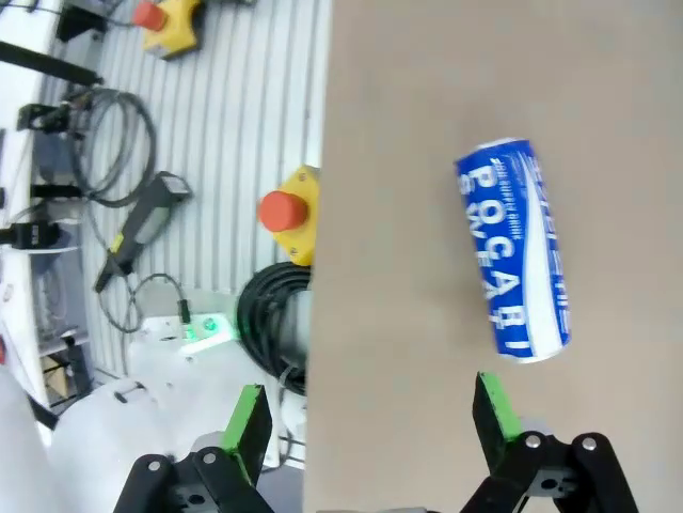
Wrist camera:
the spot at (652, 282) vs the spot at (404, 499) closest:
spot at (652, 282)
the spot at (594, 129) vs the spot at (337, 300) farther:
spot at (337, 300)
the spot at (294, 160) distance from lens (centimetres):
44.1
Distance (the spot at (663, 347), the spot at (464, 282)) (centimetres):
17.9
viewer distance to the spot at (663, 347) (centimetres):
22.0
estimated depth of the spot at (464, 282) (centimetres):
27.2
